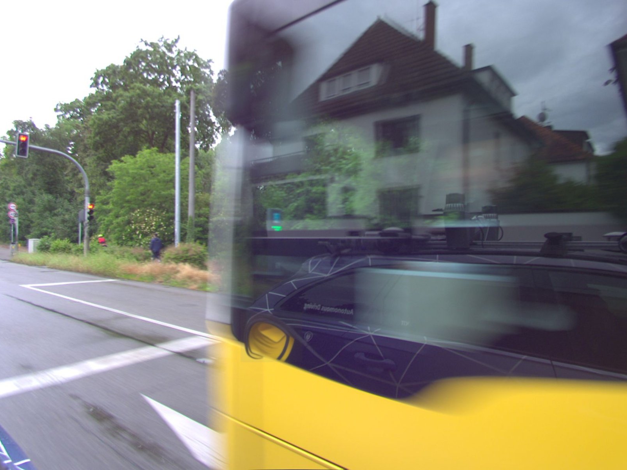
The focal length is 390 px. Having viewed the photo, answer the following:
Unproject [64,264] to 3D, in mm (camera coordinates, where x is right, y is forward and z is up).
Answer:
(-12217, 18760, -1400)

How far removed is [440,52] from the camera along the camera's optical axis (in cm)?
116

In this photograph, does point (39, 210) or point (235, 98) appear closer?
point (235, 98)

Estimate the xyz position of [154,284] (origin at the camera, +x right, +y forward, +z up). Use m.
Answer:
(-5.47, 13.27, -1.66)

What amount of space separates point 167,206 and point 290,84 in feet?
99.5

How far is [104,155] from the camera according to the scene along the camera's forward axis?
36084 millimetres

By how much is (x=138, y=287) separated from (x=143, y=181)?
17.6 metres

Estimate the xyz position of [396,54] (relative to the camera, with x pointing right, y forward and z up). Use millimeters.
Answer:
(228, 1089, 486)

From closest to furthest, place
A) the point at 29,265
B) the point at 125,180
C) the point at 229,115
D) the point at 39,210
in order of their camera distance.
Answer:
1. the point at 229,115
2. the point at 29,265
3. the point at 125,180
4. the point at 39,210

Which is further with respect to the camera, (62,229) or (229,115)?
(62,229)

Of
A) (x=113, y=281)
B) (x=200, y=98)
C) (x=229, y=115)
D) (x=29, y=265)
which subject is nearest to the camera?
(x=200, y=98)

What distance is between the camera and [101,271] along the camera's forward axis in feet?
52.1

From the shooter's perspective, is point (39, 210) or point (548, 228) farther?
point (39, 210)

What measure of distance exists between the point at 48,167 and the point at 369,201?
4425 centimetres

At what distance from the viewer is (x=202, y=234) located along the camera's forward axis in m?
27.9

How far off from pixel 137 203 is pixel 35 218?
20.4 m

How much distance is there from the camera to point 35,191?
49.8 m

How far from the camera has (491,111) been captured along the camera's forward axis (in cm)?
129

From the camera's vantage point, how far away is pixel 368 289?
828cm

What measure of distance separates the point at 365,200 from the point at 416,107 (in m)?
13.7

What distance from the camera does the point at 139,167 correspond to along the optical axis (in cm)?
2605

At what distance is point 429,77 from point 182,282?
41.0 ft

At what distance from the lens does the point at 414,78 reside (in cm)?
115
